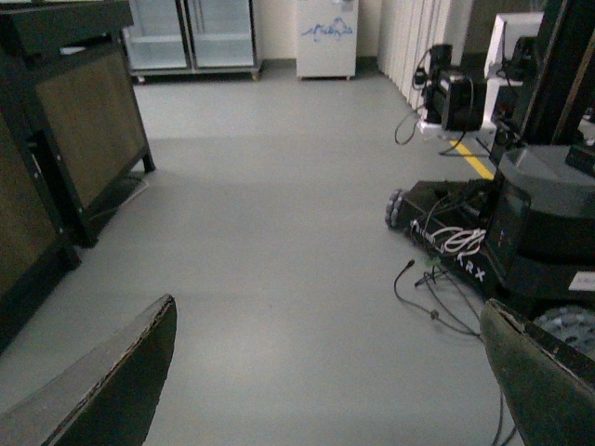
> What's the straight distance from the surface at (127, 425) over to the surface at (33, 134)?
Straight line: 130.7 centimetres.
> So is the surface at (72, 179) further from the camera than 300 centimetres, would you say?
No.
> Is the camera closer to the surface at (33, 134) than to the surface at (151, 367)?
No.
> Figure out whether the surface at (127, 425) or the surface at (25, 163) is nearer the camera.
The surface at (127, 425).
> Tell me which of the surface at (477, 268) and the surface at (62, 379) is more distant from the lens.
The surface at (477, 268), it's more distant.
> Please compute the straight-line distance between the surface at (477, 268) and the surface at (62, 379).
The distance is about 111.2 centimetres.
